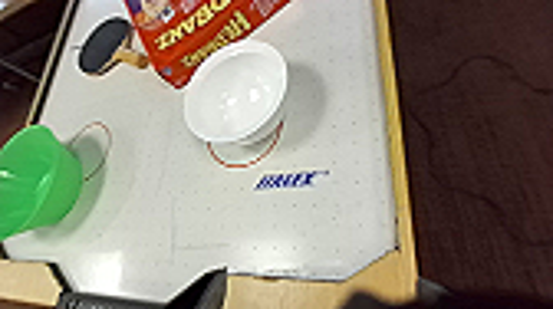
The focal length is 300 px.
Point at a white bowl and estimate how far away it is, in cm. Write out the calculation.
Location: (235, 93)
Edges: (185, 92), (284, 92)
Apparent span = 284 − 185 = 99 px
True span ≈ 13.6 cm
Depth = focal length × true span / apparent span = 300 × 13.6 / 99 = 41.2 cm
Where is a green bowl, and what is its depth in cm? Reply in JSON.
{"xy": [34, 185], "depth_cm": 59.0}
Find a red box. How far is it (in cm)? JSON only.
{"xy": [205, 27], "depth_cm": 46.5}
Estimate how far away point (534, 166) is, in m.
0.88
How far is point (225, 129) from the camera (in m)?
0.42
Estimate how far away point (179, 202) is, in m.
0.44
